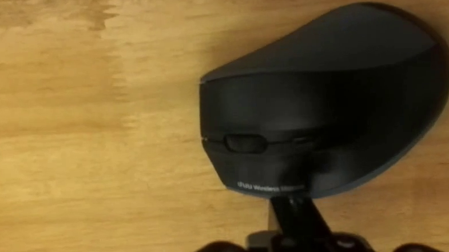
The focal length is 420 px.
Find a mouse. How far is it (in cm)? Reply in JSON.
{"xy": [321, 106], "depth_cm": 14.6}
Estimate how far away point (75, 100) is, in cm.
19.1
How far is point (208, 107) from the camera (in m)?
0.17
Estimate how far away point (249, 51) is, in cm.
17.9
